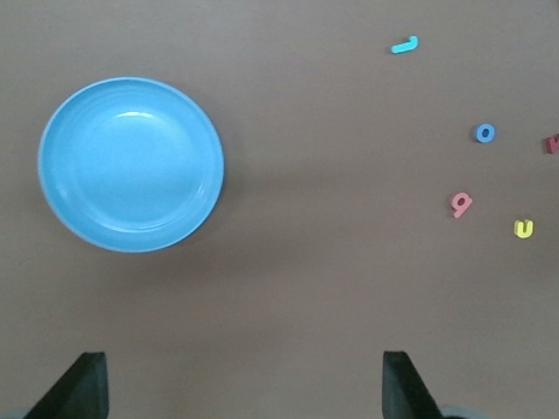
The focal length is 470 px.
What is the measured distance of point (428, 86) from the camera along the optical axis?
1.875 feet

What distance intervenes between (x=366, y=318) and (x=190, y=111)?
1.179ft

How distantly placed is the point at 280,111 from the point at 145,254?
0.236 meters

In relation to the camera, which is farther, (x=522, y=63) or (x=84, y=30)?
(x=522, y=63)

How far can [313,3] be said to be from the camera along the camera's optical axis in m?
0.521

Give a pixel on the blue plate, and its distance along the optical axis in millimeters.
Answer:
(130,164), 530 millimeters

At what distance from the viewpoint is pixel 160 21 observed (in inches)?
19.62

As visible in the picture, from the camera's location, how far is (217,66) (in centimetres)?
52.2

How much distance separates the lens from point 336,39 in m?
0.537

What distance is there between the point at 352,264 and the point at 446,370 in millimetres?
229

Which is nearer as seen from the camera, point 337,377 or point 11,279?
point 11,279

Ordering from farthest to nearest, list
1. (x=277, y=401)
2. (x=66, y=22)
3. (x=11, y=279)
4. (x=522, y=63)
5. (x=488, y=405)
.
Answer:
(x=488, y=405), (x=277, y=401), (x=522, y=63), (x=11, y=279), (x=66, y=22)

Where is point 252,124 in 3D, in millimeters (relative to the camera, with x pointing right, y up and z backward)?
(-32, 100, -547)

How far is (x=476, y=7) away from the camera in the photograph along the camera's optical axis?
55.5cm

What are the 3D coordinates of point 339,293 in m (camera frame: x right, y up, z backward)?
(0.079, -0.110, -0.625)

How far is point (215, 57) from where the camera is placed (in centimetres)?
51.9

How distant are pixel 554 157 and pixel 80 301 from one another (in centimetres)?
64.5

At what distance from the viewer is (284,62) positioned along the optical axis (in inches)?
21.01
